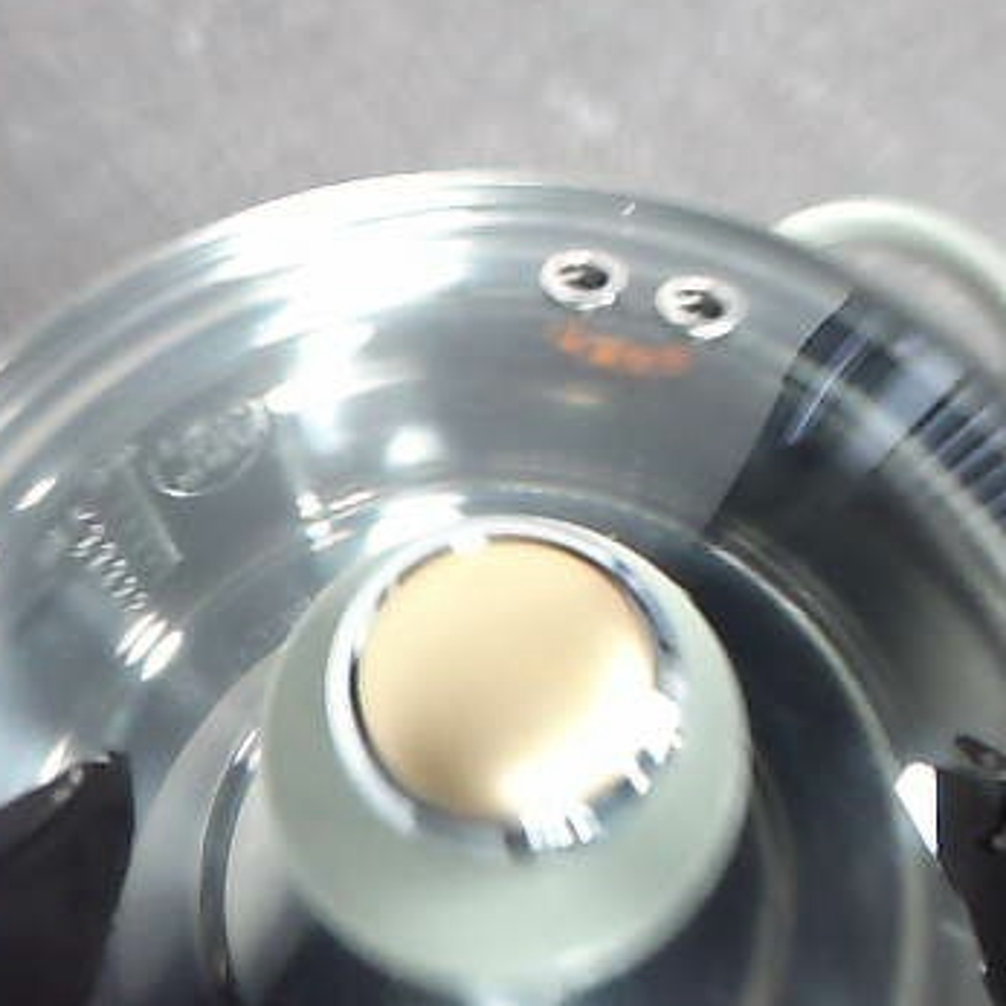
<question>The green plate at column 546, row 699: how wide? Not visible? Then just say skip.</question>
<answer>skip</answer>
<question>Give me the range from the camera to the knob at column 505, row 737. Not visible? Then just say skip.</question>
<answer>0.164 metres</answer>
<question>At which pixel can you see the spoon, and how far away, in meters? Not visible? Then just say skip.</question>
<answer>skip</answer>
